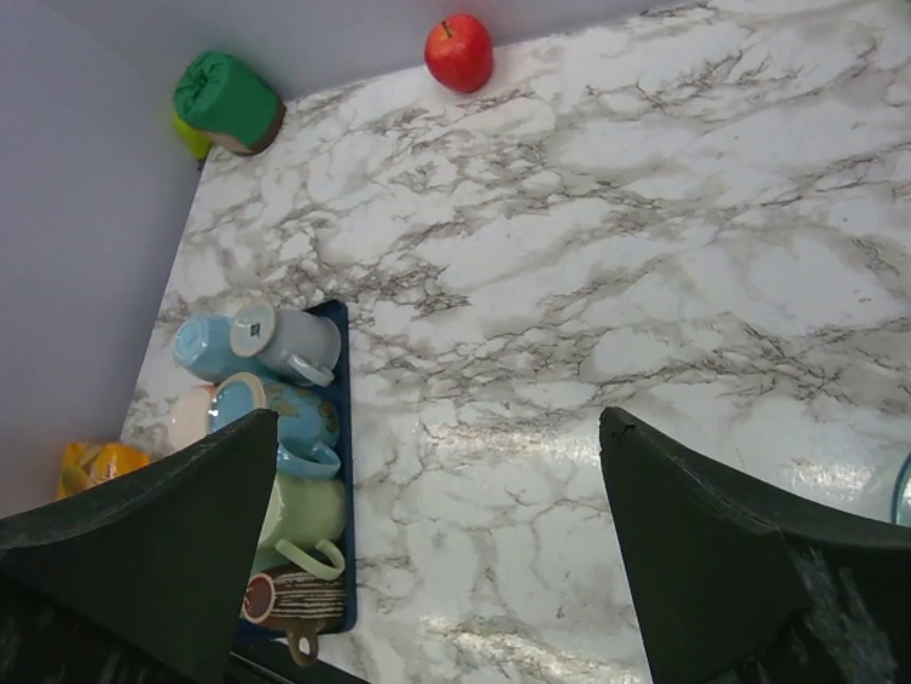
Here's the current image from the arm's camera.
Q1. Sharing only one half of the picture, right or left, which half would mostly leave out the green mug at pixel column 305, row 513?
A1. right

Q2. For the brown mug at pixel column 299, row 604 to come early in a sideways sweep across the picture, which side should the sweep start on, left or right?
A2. left

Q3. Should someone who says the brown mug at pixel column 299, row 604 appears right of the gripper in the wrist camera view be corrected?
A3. yes

